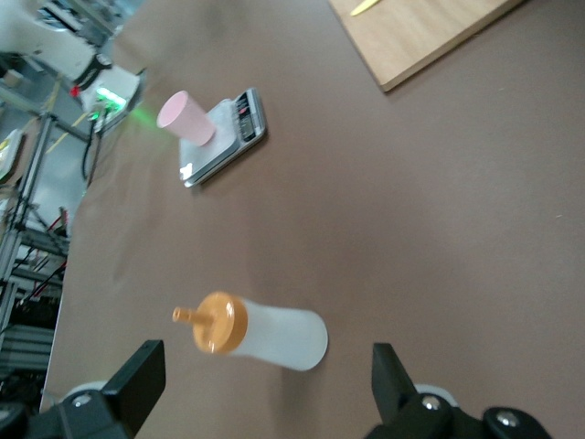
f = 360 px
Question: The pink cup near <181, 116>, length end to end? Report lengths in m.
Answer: Looks like 0.103 m.

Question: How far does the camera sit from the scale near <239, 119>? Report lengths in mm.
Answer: The scale near <239, 119> sits about 680 mm away.

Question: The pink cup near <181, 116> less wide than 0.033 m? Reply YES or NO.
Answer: NO

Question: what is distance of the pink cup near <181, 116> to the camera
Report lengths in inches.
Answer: The pink cup near <181, 116> sits about 24.2 in away.

